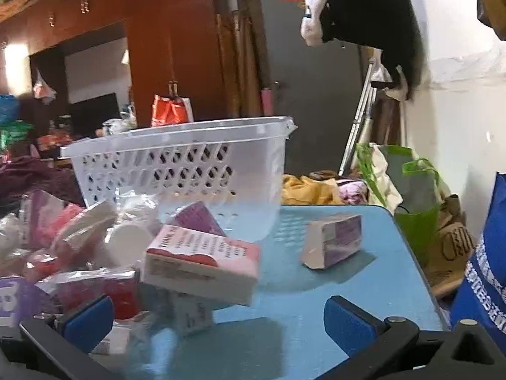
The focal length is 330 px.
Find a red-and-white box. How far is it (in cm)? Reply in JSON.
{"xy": [190, 262], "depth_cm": 18.7}
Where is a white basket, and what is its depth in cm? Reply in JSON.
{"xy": [227, 165], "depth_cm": 32.1}
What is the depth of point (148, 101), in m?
2.50
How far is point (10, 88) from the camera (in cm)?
278.8
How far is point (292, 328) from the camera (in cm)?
21.7
